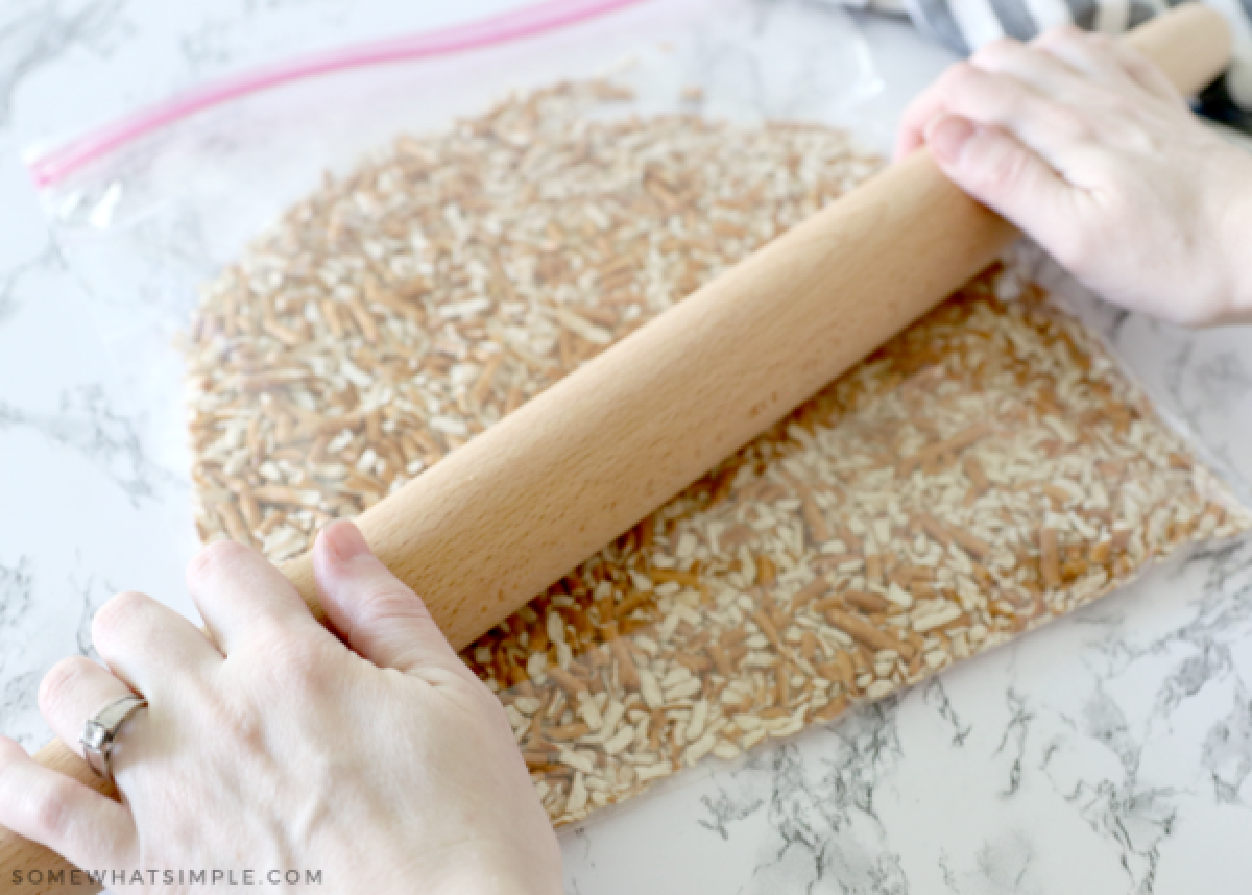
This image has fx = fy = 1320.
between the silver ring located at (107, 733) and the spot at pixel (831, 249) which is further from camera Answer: the spot at pixel (831, 249)
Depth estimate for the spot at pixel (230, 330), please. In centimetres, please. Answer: about 43.6 cm
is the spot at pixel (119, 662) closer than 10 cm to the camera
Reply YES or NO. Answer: NO
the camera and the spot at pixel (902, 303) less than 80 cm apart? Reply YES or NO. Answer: YES
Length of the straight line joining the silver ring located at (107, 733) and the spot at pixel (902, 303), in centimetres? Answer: about 26.9 cm
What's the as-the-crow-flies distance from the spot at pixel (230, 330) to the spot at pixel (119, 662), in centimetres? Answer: about 15.1 cm
